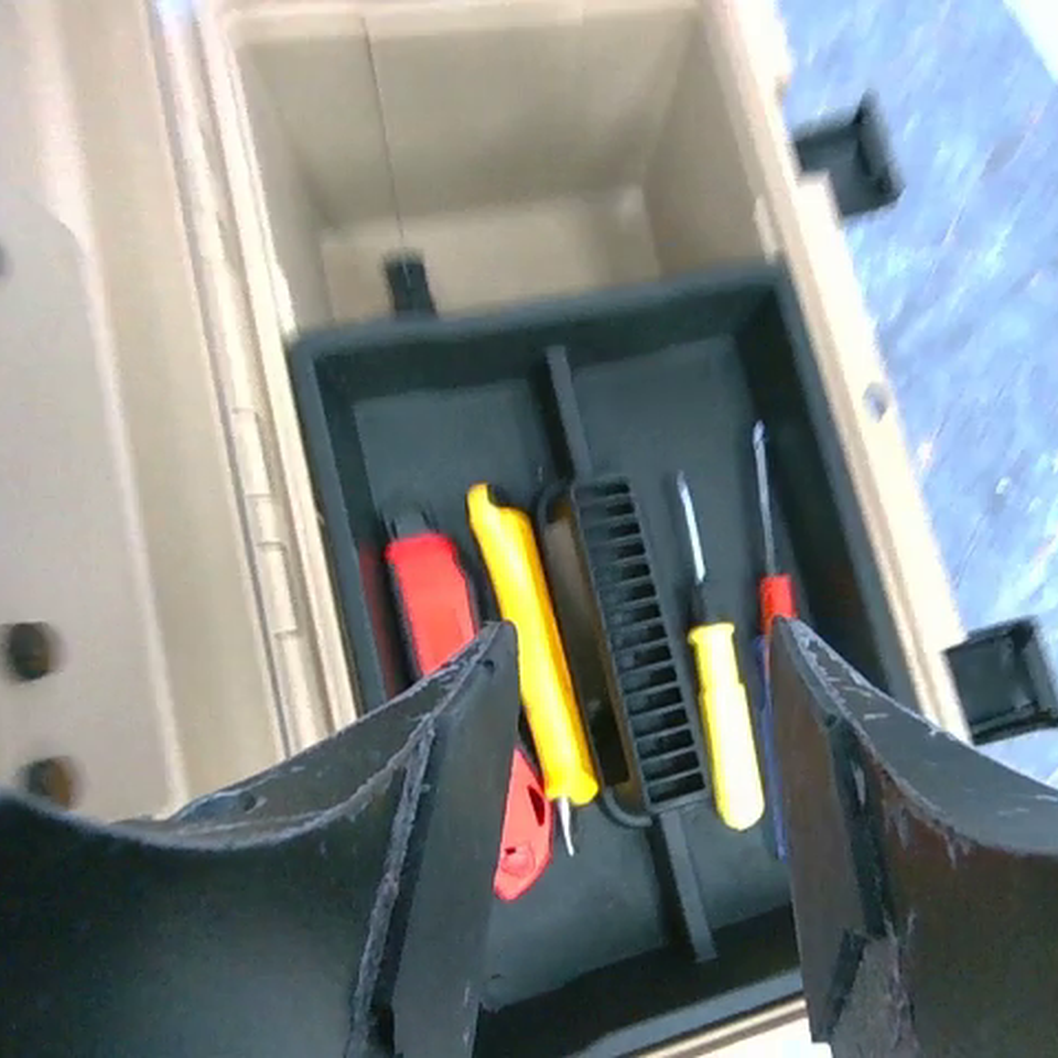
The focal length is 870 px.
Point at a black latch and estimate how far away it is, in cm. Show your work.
Location: (1001, 671)
Edges: (989, 629), (1021, 732)
Size in the image = √((1021 - 989)² + (732 - 629)²) = 108 px
Actual size ≈ 4.6 cm
Depth = focal length × actual size / size in the image = 870 × 4.6 / 108 = 37.1 cm
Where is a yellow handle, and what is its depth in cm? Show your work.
Location: (501, 530)
Edges: (495, 503), (578, 802)
Size in the image = √((578 - 495)² + (802 - 503)²) = 310 px
Actual size ≈ 11.9 cm
Depth = focal length × actual size / size in the image = 870 × 11.9 / 310 = 33.4 cm
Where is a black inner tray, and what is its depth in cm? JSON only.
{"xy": [417, 408], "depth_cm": 36.7}
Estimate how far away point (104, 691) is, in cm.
21.4
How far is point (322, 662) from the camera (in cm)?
29.3
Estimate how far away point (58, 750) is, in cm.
18.6
